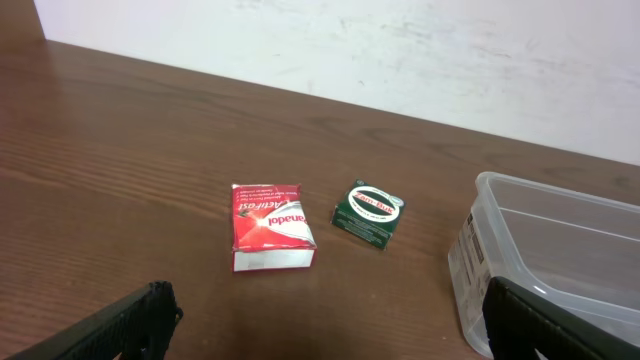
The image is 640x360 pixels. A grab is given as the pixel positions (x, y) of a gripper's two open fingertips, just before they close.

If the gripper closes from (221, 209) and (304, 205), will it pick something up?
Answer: Yes

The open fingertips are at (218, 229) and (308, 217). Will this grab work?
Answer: Yes

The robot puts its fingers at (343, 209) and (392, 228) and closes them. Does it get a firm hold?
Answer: No

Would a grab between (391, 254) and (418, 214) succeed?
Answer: No

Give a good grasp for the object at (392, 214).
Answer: [[334, 202], [403, 236]]

